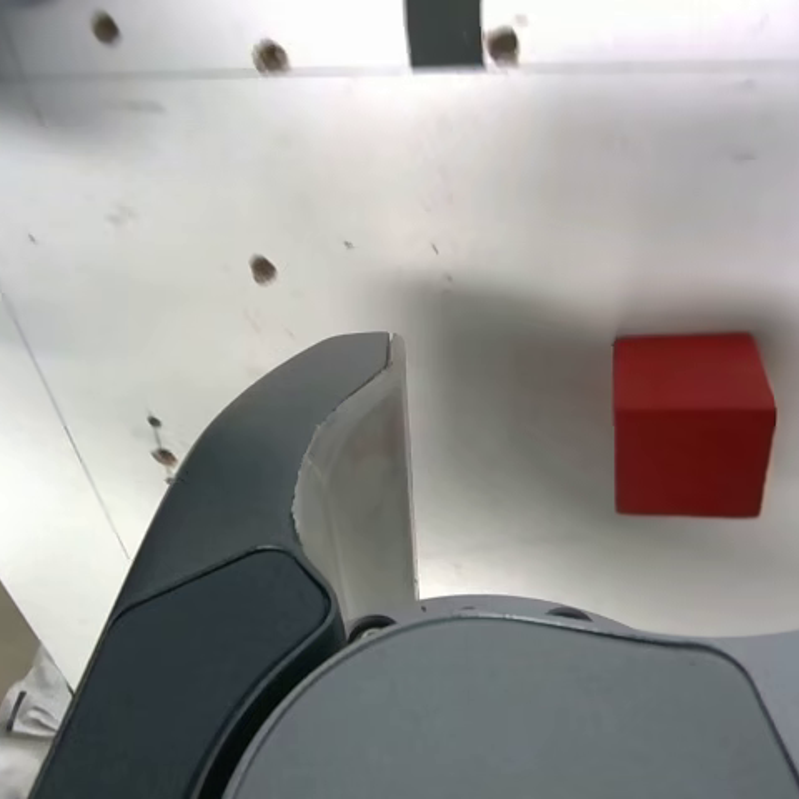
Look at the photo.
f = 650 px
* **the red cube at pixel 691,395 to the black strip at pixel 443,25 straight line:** 12 cm
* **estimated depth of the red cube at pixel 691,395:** 17 cm
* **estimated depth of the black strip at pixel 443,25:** 17 cm
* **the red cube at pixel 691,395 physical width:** 4 cm
